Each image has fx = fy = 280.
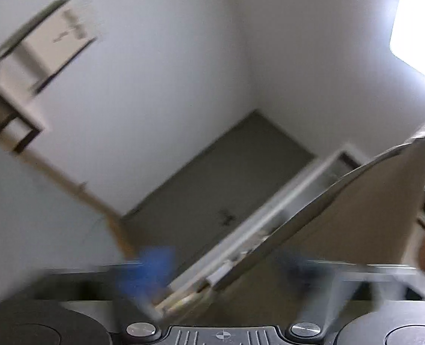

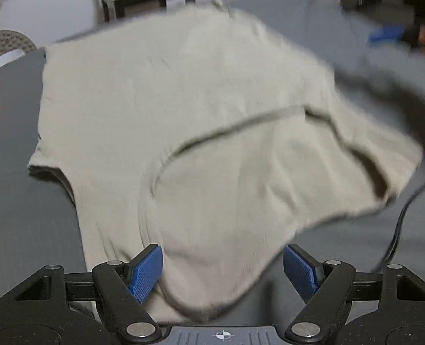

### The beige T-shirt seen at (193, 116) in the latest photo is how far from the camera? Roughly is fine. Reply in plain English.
Close to 0.3 m.

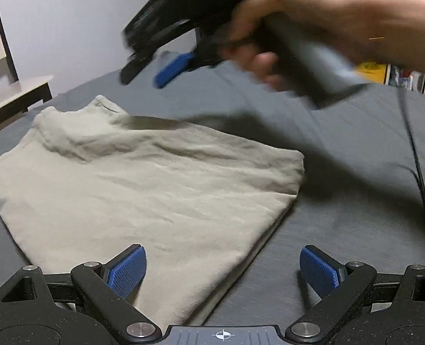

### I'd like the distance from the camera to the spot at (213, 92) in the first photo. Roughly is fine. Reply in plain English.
The depth is 2.5 m.

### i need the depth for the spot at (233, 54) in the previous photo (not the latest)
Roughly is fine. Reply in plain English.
Close to 0.4 m.

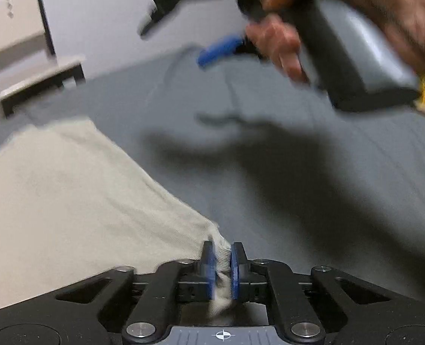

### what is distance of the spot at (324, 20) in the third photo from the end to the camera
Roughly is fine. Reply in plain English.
Estimated at 0.5 m.

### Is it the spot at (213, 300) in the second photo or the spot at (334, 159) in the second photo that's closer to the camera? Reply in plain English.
Looks like the spot at (213, 300) in the second photo.

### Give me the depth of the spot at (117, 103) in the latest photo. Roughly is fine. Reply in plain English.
About 0.3 m from the camera.

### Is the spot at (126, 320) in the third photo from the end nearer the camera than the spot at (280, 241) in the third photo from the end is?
yep

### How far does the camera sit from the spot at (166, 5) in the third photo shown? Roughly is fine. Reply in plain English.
0.2 m or so.

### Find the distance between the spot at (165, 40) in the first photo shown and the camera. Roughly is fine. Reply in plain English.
It's roughly 1.9 m from the lens.

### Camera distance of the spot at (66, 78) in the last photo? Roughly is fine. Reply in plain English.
I'd say 1.1 m.

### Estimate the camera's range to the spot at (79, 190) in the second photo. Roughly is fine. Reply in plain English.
It's roughly 0.2 m from the lens.

